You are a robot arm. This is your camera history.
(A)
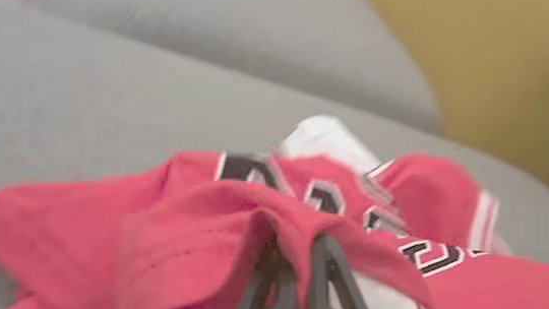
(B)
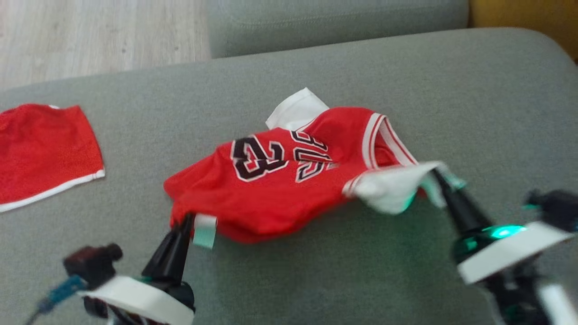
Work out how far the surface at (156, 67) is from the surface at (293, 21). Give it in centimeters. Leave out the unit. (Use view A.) 34.1
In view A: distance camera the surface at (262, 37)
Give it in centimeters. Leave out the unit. 63.2
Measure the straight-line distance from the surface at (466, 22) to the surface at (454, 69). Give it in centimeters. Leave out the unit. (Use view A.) 8.3
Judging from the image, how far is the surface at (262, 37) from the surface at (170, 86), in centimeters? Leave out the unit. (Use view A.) 29.8
